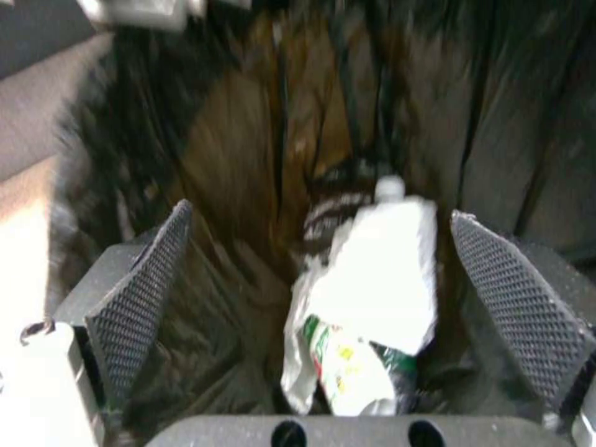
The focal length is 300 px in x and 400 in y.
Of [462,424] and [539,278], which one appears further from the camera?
[539,278]

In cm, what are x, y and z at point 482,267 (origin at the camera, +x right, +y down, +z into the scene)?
(6.1, 1.0, 9.8)

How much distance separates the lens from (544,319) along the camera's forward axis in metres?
0.073

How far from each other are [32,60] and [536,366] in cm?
83.2

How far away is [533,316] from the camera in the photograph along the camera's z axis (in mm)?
77

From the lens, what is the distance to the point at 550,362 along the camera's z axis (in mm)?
73

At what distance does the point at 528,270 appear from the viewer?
0.257 feet

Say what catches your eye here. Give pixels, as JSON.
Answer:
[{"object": "small bottle", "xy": [347, 372]}]

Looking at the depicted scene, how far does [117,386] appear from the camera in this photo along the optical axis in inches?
3.02

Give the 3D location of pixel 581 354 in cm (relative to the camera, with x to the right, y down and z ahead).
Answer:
(6.1, 2.1, 6.4)

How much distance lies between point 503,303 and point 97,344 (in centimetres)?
10.9

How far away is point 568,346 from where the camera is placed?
67 millimetres

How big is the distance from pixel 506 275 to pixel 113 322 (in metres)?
0.107

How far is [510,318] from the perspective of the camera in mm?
87

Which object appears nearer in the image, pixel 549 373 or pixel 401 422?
pixel 401 422

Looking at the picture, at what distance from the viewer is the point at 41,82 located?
0.625m
